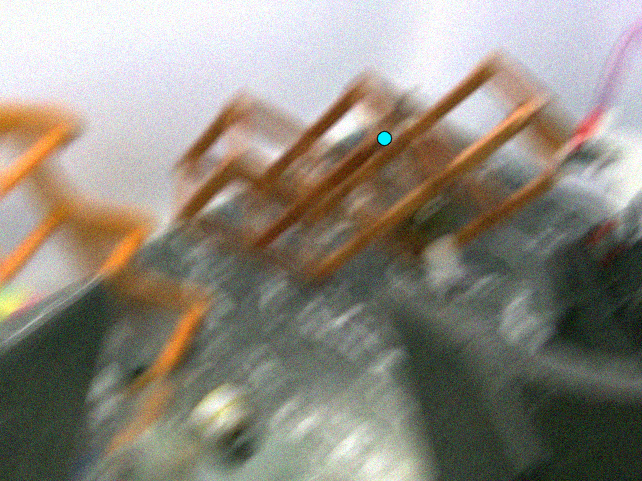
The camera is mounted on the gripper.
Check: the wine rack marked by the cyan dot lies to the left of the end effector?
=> No.
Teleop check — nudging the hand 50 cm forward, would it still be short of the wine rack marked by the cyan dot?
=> No.
